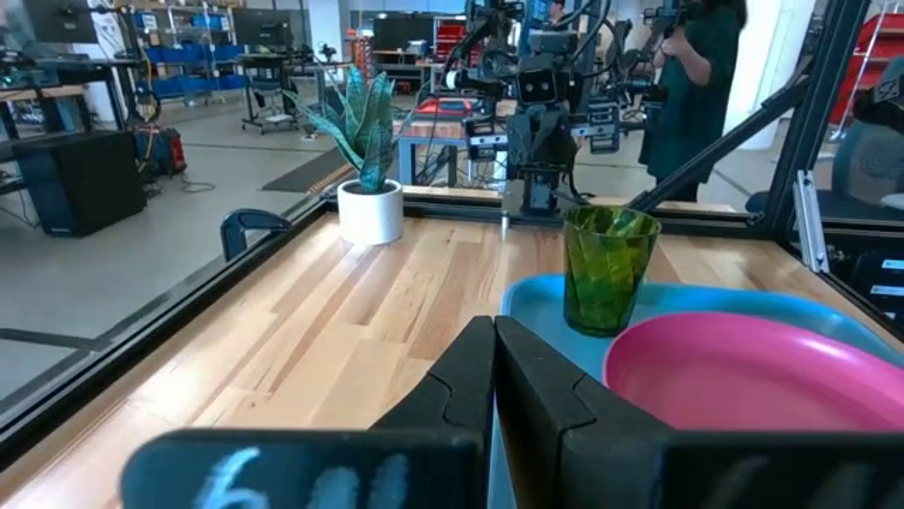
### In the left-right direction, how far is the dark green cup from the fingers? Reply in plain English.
It's 119 mm right.

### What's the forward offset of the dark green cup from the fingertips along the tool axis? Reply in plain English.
313 mm along the approach axis.

